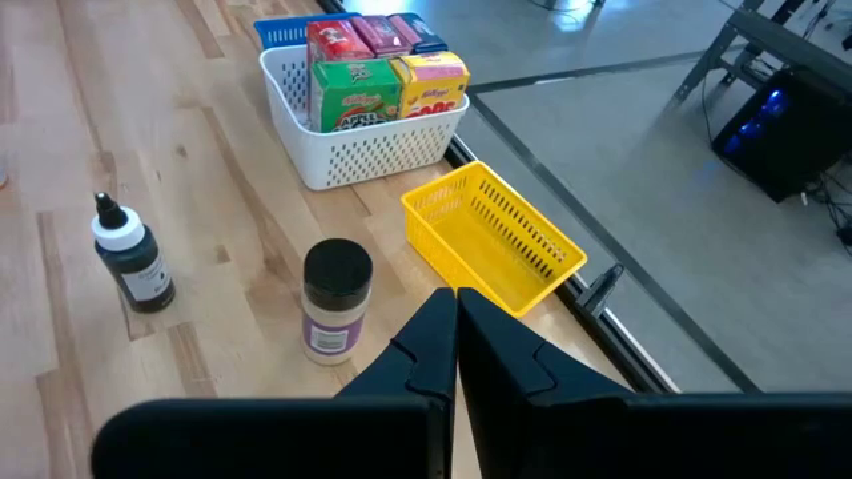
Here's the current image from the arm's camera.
width across the yellow bin @ column 498, row 252 (millimeters)	114
the purple label distance to camera (millimeters)	317
the jar width, estimated (millimeters)	43
the yellow bin @ column 498, row 252 longest dimension (millimeters)	161
the black-capped bottle @ column 125, row 244–the purple label @ column 329, row 339 distance (millimeters)	148
more distant of the white perforated bin @ column 348, row 157 / the black-capped bottle @ column 125, row 244	white perforated bin
